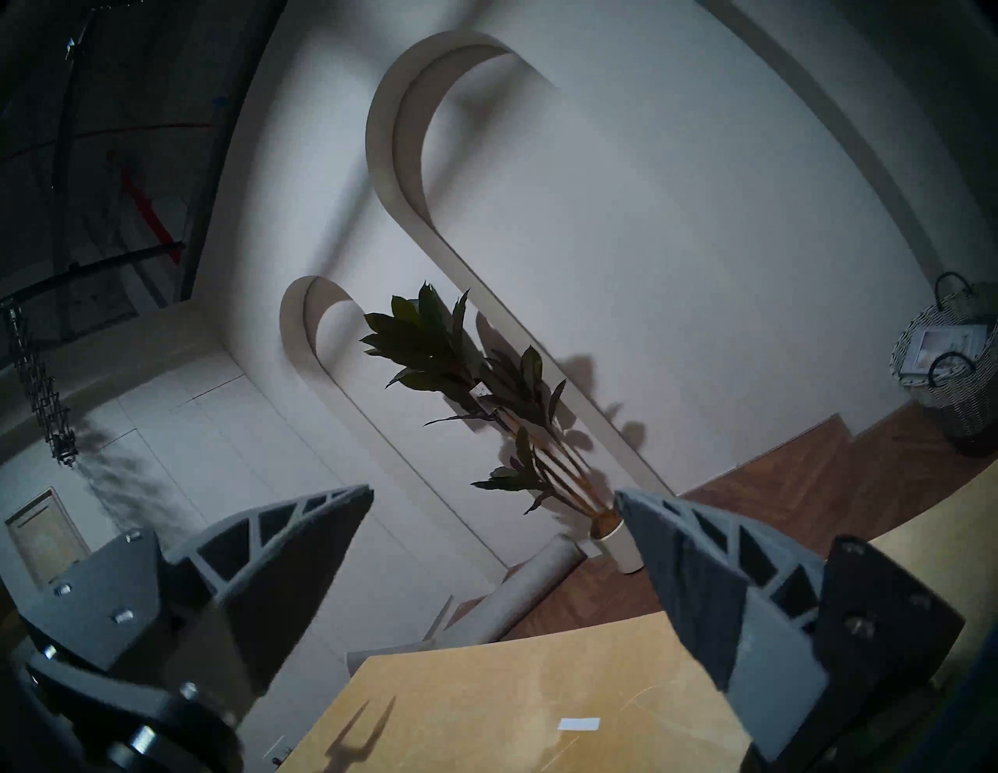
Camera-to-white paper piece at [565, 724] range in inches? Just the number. 11
